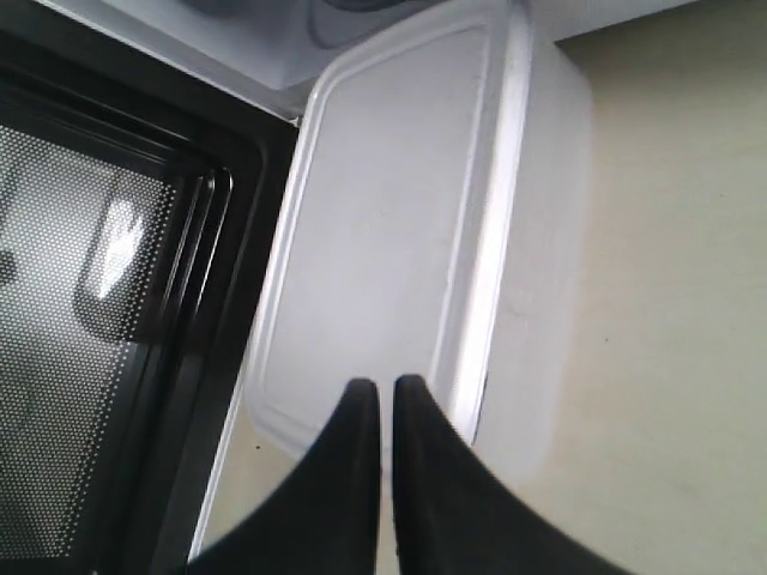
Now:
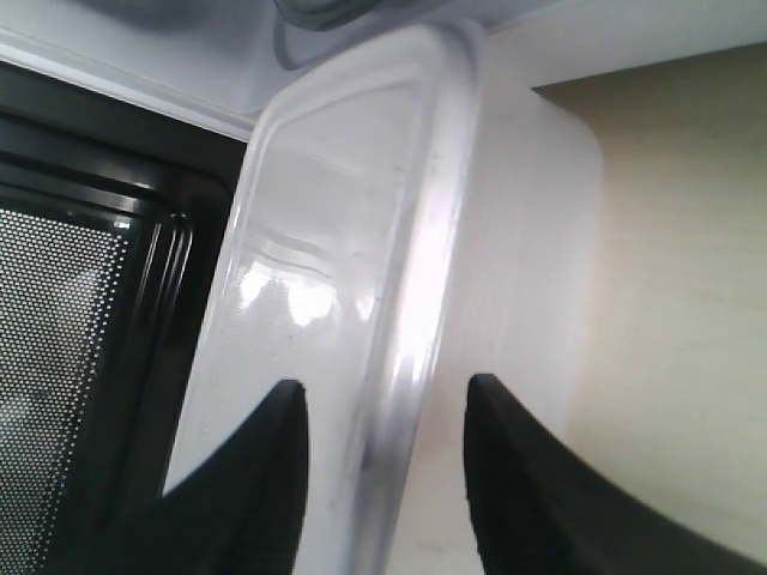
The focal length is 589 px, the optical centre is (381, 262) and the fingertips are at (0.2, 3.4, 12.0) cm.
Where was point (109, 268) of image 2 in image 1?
[160, 212]
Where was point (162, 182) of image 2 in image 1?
[209, 141]
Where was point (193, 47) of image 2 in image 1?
[242, 32]
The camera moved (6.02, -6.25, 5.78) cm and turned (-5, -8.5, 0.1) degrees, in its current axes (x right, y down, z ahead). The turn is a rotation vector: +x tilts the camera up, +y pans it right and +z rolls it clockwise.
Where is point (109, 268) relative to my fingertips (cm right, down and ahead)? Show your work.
Same point in image 1: (160, 212)
Lens distortion: small
Without the rotation = (160, 212) rotated by (5, 8.5, -0.1) degrees = (253, 163)
Disparity in x = 253 − 109 = 144 px
Pixels from centre = 253 − 381 = -128 px
Depth = (focal length × move right − pixels from centre × move ahead) / disparity = (589 × 6.02 − (-128) × 5.78) / 144 = (3545.78 − (-739.84)) / 144 = 4285.62 / 144 = 29.8 cm
Right of the camera ≈ -13.6 cm
Down from the camera ≈ 0.3 cm
From the fingertips = (right, down, depth) − fingertips = (-13.6, 0.3, 29.8) − (0.2, 3.4, 12.0) = (-13.8, -3.1, 17.8) cm
Would the fingertips close on that exact spot? no
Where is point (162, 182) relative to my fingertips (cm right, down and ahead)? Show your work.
Same point in image 1: (209, 141)
Lens distortion: small
Without the rotation = (209, 141) rotated by (5, 8.5, -0.1) degrees = (298, 91)
Disparity in x = 298 − 162 = 136 px
Pixels from centre = 298 − 381 = -83 px
Depth = (focal length × move right − pixels from centre × move ahead) / disparity = (589 × 6.02 − (-83) × 5.78) / 136 = (3545.78 − (-479.74)) / 136 = 4025.52 / 136 = 29.6 cm
Right of the camera = (x − centre x) × depth / focal length = (162 − 381) × 29.6 / 589 = -11.0 cm
Down from the camera = (y − centre y) × depth / focal length = (182 − 262) × 29.6 / 589 = -4.0 cm
From the fingertips = (right, down, depth) − fingertips = (-11.0, -4.0, 29.6) − (0.2, 3.4, 12.0) = (-11.2, -7.4, 17.6) cm
Would the fingertips close on that exact spot? no
